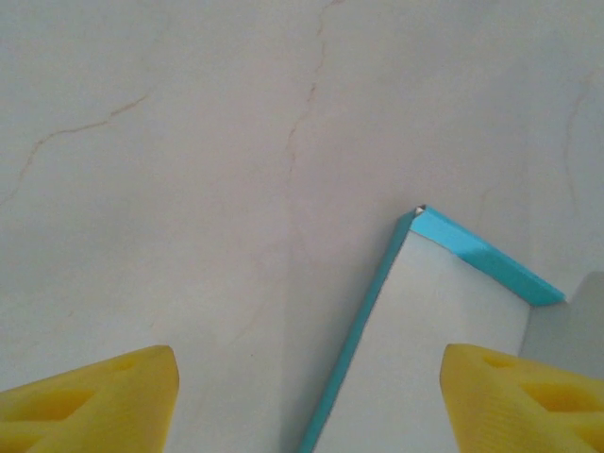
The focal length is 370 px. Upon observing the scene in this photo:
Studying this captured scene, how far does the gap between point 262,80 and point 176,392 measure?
0.778ft

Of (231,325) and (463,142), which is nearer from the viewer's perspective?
(231,325)

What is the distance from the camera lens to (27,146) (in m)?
0.218

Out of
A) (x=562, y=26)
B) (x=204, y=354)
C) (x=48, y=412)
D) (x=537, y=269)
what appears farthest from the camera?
(x=562, y=26)

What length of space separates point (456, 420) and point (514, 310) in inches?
9.34

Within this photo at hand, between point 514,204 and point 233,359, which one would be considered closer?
point 233,359

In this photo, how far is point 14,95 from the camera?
0.224 meters

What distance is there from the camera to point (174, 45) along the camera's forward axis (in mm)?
265

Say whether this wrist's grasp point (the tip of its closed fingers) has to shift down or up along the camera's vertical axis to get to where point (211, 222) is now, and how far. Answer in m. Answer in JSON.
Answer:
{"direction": "up", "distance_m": 0.037}

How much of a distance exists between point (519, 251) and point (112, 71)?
334 millimetres

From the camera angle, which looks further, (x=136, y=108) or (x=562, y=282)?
(x=562, y=282)

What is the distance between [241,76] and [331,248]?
0.143 meters

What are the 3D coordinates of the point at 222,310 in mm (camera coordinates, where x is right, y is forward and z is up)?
(-48, 223, -51)

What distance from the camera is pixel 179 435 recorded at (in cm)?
19.9

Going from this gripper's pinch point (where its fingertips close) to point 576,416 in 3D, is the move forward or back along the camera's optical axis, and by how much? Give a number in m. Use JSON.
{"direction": "back", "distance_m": 0.035}

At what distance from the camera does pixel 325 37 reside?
1.006 feet

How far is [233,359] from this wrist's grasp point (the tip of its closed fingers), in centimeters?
13.8

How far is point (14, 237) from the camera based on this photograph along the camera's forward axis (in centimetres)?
20.3

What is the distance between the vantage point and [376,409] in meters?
0.233

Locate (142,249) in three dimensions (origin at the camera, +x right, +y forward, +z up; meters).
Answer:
(-0.096, 0.220, -0.014)

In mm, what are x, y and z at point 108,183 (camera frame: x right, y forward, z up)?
(-119, 225, 26)

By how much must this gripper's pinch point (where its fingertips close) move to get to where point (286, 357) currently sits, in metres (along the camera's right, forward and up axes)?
(-0.011, 0.133, -0.045)

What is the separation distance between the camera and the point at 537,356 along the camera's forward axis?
10.63 inches

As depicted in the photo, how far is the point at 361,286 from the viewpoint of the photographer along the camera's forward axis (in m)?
0.254

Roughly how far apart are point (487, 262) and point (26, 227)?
0.986ft

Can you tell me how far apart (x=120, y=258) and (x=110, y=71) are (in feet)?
0.419

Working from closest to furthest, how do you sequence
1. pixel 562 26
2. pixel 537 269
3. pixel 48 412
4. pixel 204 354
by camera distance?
pixel 48 412 → pixel 204 354 → pixel 537 269 → pixel 562 26
